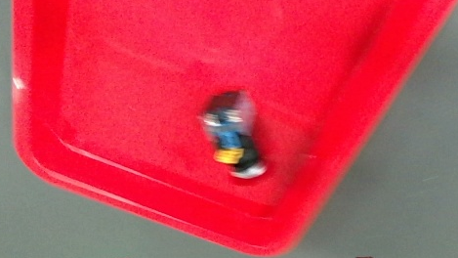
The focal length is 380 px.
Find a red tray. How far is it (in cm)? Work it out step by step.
Pixel: (154, 8)
Edge pixels: (13, 78), (404, 78)
Apparent span = 404 - 13 = 391 px
True span ≈ 29.1 cm
Distance from the camera = focal length · true span / apparent span = 380 · 29.1 / 391 = 28.3 cm
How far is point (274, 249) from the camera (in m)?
0.364
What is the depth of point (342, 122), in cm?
29.6
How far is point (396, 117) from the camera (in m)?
0.305
